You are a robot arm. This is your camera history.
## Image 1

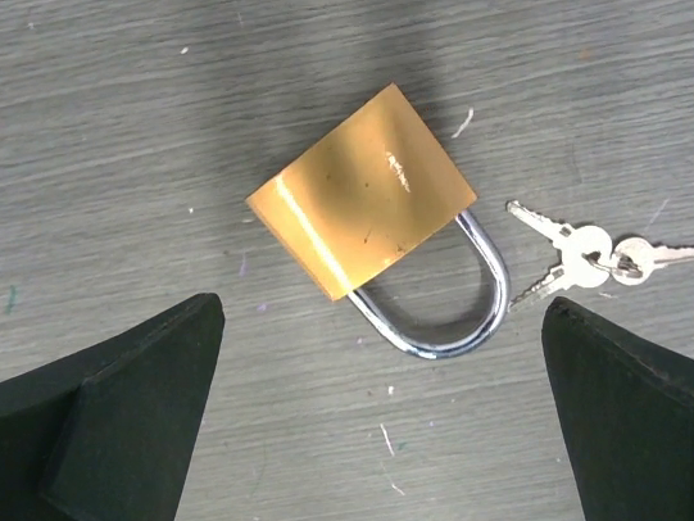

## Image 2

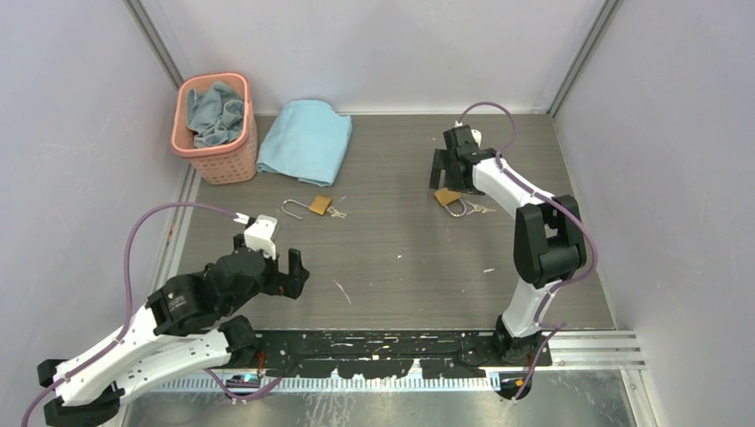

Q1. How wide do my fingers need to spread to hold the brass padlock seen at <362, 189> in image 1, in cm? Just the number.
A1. 6.4

